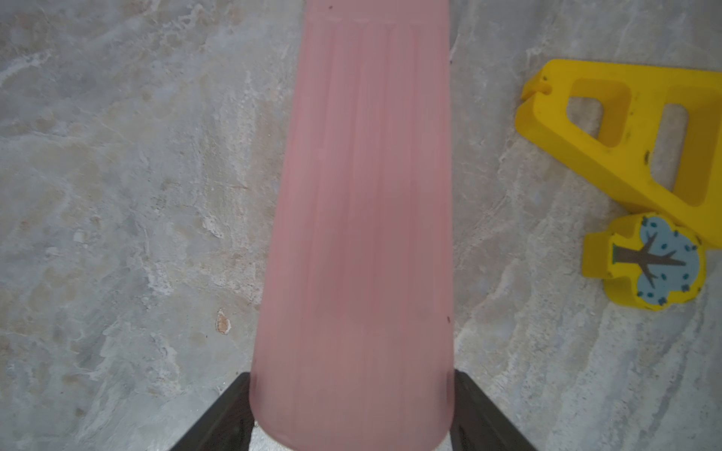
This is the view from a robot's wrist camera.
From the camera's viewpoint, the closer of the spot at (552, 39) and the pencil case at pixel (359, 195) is the pencil case at pixel (359, 195).
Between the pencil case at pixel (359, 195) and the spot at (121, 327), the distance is 15.1 centimetres.
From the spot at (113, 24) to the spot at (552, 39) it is 27.5 centimetres.
